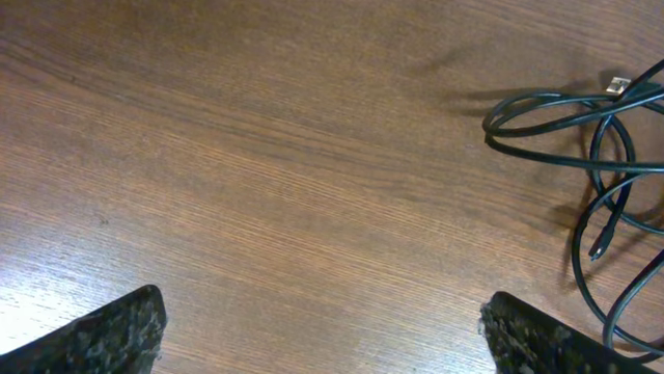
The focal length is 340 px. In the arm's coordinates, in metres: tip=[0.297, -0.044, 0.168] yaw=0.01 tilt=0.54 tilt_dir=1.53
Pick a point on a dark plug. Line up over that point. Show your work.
Dark plug: at (600, 250)
Where the gripper would land: (323, 247)
Error right in the picture ≈ 0.234 m
Error up in the picture ≈ -0.001 m
Picture right, in the arm's axes = (cos(yaw), sin(yaw)) = (cos(0.01), sin(0.01)) = (1.000, 0.010)
Picture up, in the arm's axes = (-sin(yaw), cos(yaw)) = (-0.010, 1.000)
Move = error right × picture right + error up × picture up = 0.234 × (1.000, 0.010) + (-0.001) × (-0.010, 1.000) = (0.234, 0.001) m
Target = tip + move = (0.297, -0.044) + (0.234, 0.001) = (0.531, -0.043) m
Distance to move = √(0.234² + 0.001²) = 0.234 m
Lined up before the move (within 0.02 m)? 0.234 ≥ 0.02, so no
